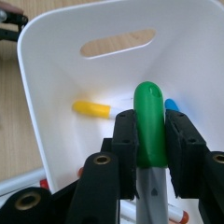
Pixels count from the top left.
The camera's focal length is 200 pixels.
distance the green-capped marker near (x=150, y=123) and the spot at pixel (x=13, y=156)
In cm, please.
Estimated: 21.7 centimeters.
Is the spot at pixel (x=13, y=54) nearer the camera than the green-capped marker near (x=150, y=123), or is it the reverse?
Pretty sure it's the green-capped marker near (x=150, y=123).
Depth estimate for the spot at pixel (x=108, y=61), please. In cm, please.
Looks like 22.8 centimeters.
Tell me how much more distant the spot at pixel (x=22, y=27) is than the spot at pixel (x=132, y=23). In cm, please.
Around 8.2 centimeters, I think.
